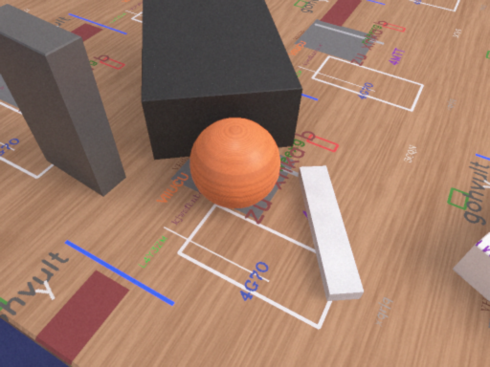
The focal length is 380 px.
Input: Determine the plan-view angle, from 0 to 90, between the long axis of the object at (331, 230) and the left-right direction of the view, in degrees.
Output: 85
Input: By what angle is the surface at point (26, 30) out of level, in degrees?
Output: 0
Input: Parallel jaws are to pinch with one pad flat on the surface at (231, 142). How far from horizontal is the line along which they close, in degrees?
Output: 70
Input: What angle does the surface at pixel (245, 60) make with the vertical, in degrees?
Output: 90
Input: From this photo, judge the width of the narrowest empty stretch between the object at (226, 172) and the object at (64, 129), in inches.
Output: 2.3
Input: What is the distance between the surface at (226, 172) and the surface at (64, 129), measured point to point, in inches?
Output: 4.5
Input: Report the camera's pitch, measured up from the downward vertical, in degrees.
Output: 40
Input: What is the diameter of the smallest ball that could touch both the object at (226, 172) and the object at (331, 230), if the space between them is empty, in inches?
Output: 1.0
